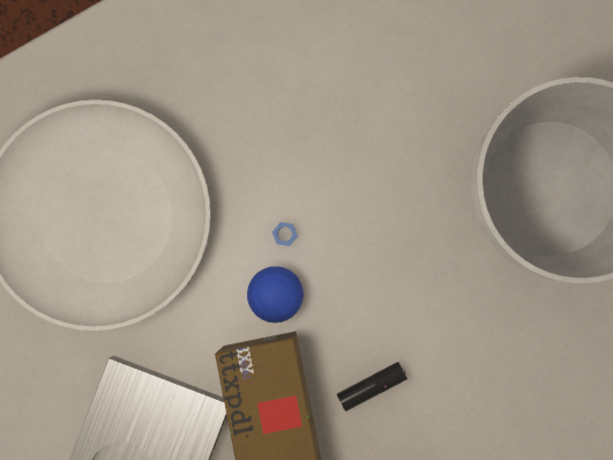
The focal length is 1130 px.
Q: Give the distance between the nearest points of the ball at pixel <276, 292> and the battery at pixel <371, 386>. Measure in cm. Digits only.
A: 6.4
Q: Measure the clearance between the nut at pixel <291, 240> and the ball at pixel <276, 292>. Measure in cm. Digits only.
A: 1.7
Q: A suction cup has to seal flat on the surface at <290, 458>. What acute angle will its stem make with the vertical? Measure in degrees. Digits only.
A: 0
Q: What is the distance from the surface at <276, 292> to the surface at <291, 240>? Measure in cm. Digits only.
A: 4.9
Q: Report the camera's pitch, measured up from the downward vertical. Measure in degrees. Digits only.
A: 2
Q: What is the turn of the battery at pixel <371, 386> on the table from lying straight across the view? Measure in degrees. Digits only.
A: 27
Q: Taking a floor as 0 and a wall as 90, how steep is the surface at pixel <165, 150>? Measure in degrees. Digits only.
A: 41
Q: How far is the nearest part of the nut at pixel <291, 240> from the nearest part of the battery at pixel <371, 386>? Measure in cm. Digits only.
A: 10.9
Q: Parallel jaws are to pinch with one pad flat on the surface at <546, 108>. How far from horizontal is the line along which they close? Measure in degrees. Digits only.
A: 14
